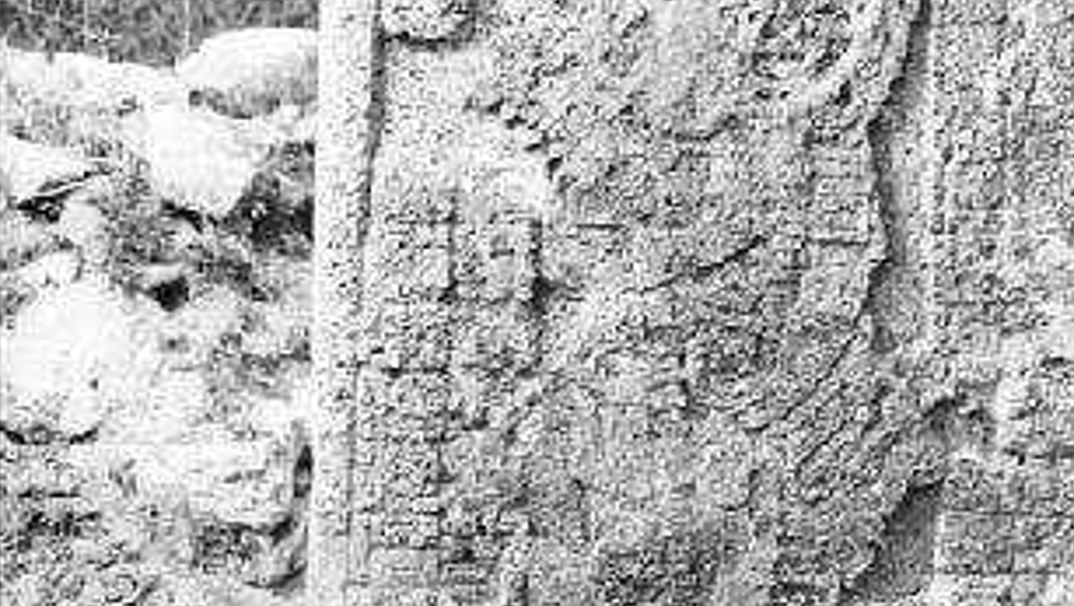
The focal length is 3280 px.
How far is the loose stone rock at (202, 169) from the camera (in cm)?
737.5
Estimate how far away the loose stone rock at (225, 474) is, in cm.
632.8
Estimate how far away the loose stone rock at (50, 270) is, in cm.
692.2
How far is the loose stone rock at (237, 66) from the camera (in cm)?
846.1
